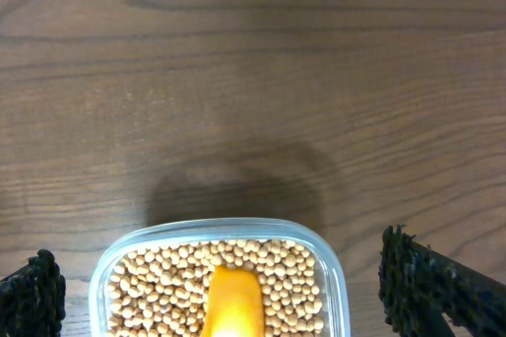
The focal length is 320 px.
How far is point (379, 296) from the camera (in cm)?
8.6
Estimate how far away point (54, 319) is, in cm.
9.3
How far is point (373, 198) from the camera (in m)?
0.260
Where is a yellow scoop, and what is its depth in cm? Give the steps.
Location: (235, 318)
Opposite edges: (208, 302), (261, 302)
Size in the image = 261 − 208 = 53 px
True size ≈ 3.3 cm
Distance from the camera = focal length × true size ÷ size in the image = 320 × 3.3 ÷ 53 = 19.9 cm
